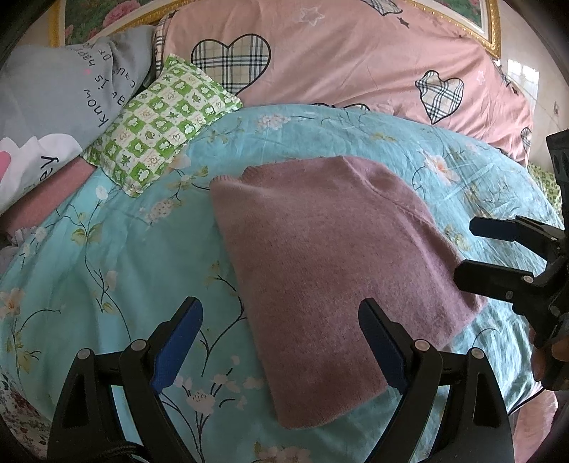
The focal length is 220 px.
Along the viewing direction, how far away is the spot at pixel (320, 256)? Answer: 6.5 inches
Check which of point (366, 222) and point (208, 393) is farther from the camera. Answer: point (366, 222)
Tell me the distance from the camera to the turquoise floral sheet at pixel (106, 256). Answer: 8.9 inches
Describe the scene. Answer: A mauve piece of fabric lies spread out on a bed with a blue-green floral cover. Pillows and a pink fabric with plaid hearts are at the far side, in front of gold-trimmed frames. Black gripper jaws reach in from the bottom, and another black gripper is at the right.
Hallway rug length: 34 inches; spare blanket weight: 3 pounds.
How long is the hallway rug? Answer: The hallway rug is 34 inches long.
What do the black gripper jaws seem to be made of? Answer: They look like they're made of hard plastic.
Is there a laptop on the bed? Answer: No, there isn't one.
